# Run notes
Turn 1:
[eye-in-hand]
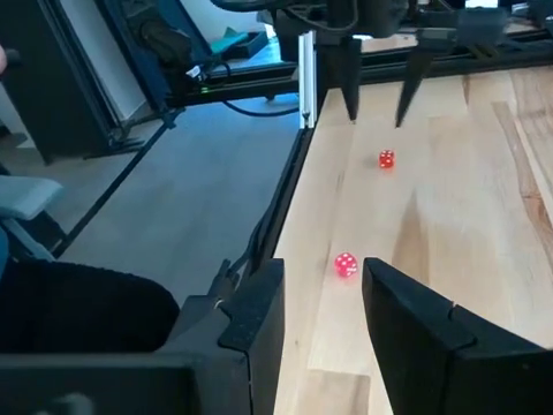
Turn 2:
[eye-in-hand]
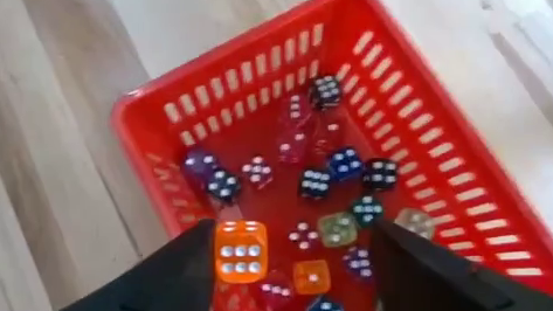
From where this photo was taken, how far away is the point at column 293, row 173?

18.8 centimeters from the camera.

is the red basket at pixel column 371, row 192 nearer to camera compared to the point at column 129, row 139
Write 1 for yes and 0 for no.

0

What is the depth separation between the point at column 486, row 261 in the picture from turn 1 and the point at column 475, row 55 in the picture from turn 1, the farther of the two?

Something like 20.9 centimeters.

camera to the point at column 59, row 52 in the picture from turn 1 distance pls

The camera is 215.4 centimeters from the point at column 59, row 52 in the picture from turn 1.

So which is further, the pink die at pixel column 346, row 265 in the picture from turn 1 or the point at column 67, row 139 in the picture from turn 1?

The point at column 67, row 139 in the picture from turn 1, by depth.

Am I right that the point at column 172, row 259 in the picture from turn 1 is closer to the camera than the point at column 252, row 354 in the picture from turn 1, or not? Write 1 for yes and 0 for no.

0

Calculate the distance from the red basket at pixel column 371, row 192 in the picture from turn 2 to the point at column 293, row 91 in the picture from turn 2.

6.4 centimeters or so.

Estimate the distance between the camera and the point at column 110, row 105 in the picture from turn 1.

That's 254.5 centimeters.

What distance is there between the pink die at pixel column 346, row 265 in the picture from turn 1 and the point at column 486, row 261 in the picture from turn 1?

Around 10.7 centimeters, point to point.

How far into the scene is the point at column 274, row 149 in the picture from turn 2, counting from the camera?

Maybe 19.1 centimeters.

